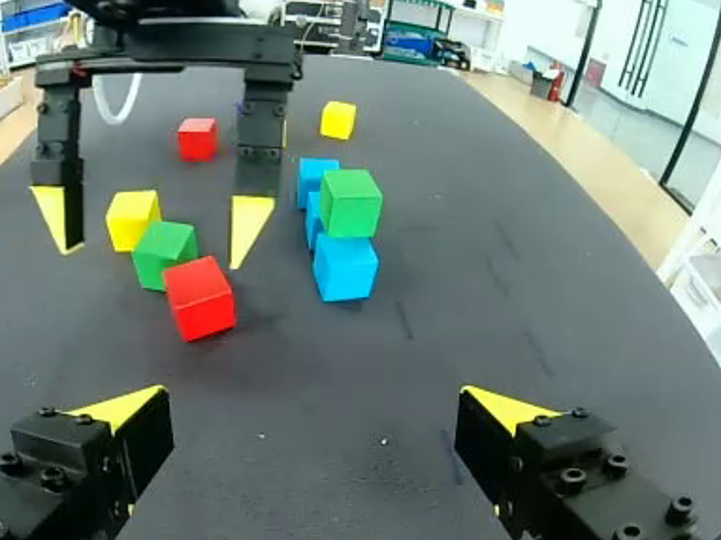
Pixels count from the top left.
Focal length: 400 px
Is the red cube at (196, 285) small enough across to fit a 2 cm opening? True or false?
false
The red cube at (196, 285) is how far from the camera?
about 19.6 cm
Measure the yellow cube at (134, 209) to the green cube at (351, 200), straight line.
about 14.0 cm
